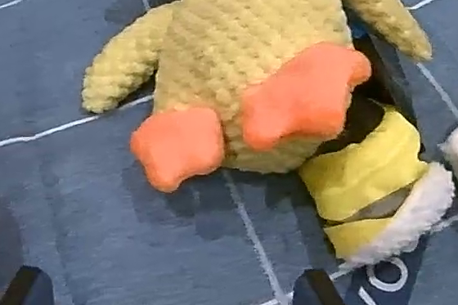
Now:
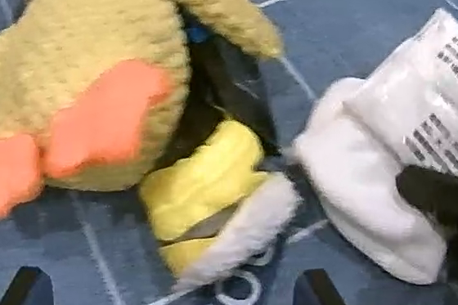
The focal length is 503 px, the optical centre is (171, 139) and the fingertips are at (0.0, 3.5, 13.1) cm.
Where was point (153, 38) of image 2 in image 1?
[335, 26]
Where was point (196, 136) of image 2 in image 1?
[361, 124]
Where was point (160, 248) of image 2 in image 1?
[326, 228]
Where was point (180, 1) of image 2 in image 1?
out of view
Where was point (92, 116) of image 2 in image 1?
[293, 91]
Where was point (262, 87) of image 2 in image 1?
[408, 86]
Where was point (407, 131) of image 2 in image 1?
out of view
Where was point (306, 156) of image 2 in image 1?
out of view
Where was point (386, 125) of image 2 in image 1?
out of view
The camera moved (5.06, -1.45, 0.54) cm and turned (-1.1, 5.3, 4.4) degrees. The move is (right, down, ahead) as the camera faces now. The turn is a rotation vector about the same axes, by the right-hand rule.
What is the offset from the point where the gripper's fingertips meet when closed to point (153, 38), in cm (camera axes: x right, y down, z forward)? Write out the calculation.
In image 1: (335, 26)
Lens distortion: too large to triangulate
Depth by eye ~ 18.6 cm
Right of the camera = (x - centre x) * depth / focal length = (153 - 171) * 18.6 / 503 = -0.7 cm
Down from the camera = (y - centre y) * depth / focal length = (38 - 139) * 18.6 / 503 = -3.7 cm
From the fingertips = (right, down, depth) - fingertips = (-0.7, -3.7, 18.6) - (0.0, 3.5, 13.1) = (-0.7, -7.2, 5.5) cm
Between the fingers? no
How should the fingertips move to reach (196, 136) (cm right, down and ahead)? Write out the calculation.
In image 1: (361, 124)
Lens distortion: too large to triangulate
Depth by eye ~ 20.0 cm
Right of the camera = (x - centre x) * depth / focal length = (196 - 171) * 20.0 / 503 = 1.0 cm
Down from the camera = (y - centre y) * depth / focal length = (136 - 139) * 20.0 / 503 = -0.1 cm
From the fingertips = (right, down, depth) - fingertips = (1.0, -0.1, 20.0) - (0.0, 3.5, 13.1) = (1.0, -3.6, 6.9) cm
Between the fingers? no
